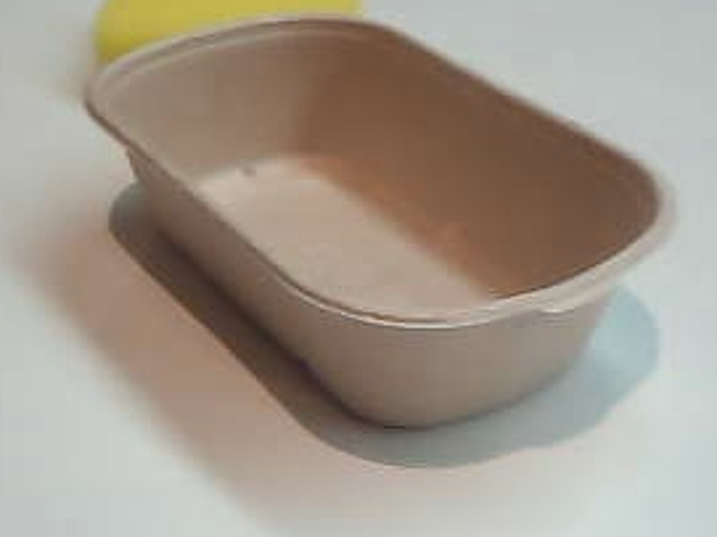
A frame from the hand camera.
When the spot at column 601, row 54 and the spot at column 181, row 292 are compared by distance to the camera, the closer is the spot at column 181, row 292.
In this photo, of the spot at column 339, row 128 and the spot at column 625, row 231, the more distant one is the spot at column 339, row 128.
Behind the spot at column 96, row 413, at a greater camera distance, sits the spot at column 668, row 144, by 13.2 cm.
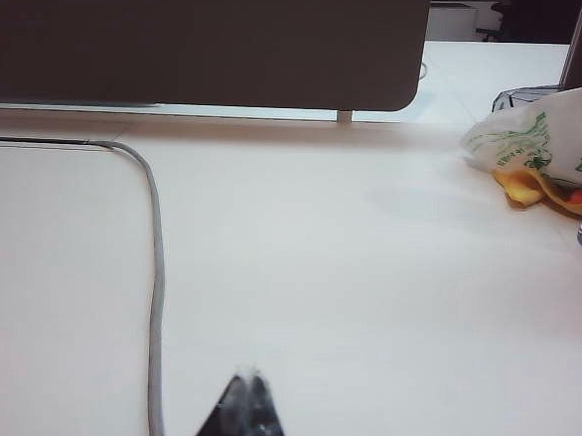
When the spot at column 364, row 238 and the spot at column 567, row 366 are compared by distance to the camera, the closer is the spot at column 567, row 366.
In this photo, of the spot at column 205, row 349 and the spot at column 498, row 121, the more distant one is the spot at column 498, row 121.
Behind the spot at column 458, row 374, at a greater camera distance, sits the spot at column 503, row 50, by 93.3 cm.
